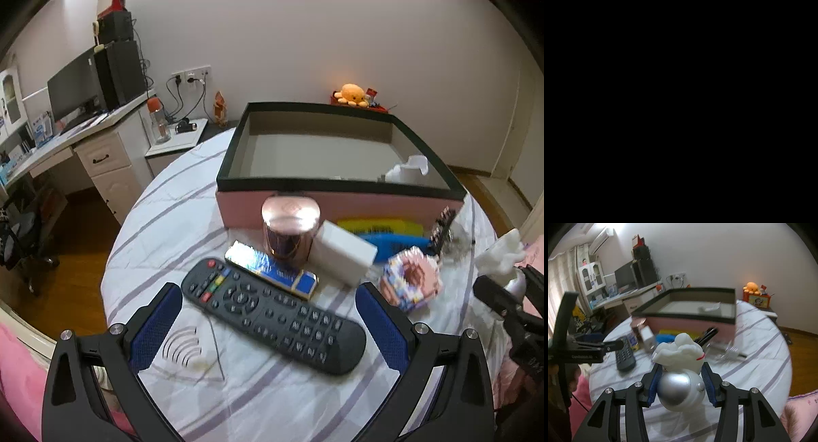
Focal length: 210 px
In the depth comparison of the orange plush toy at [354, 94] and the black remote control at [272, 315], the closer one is the black remote control.
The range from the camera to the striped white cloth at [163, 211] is 22.5 cm.
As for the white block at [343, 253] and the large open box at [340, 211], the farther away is the large open box.
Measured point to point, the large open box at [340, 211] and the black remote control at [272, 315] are 11.0 cm apart.
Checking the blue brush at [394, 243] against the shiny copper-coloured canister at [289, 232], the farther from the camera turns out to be the blue brush.
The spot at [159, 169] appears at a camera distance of 99.1 cm.
